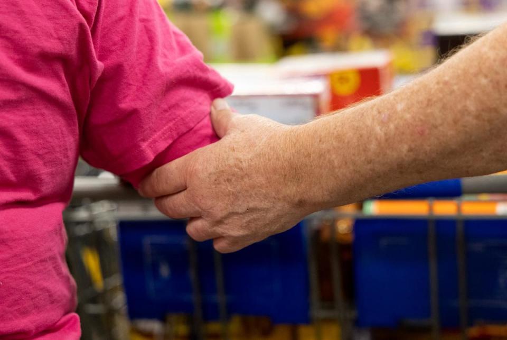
The distance between the lens and the cardboard box on shelf @ column 344, row 74 is 1.65 m.
